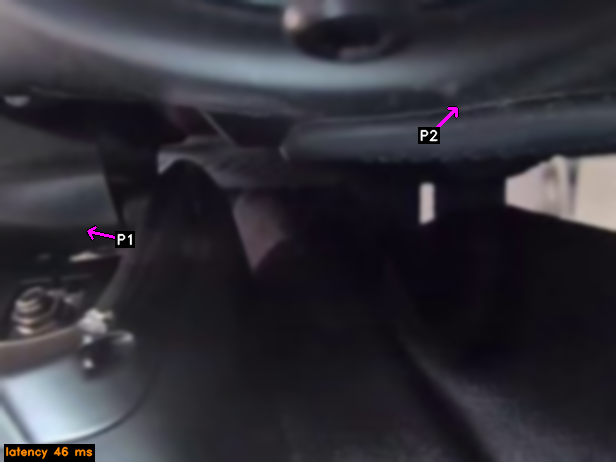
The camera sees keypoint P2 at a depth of 0.06 m.
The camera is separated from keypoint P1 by 0.07 m.
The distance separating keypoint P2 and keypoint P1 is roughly 0.05 m.
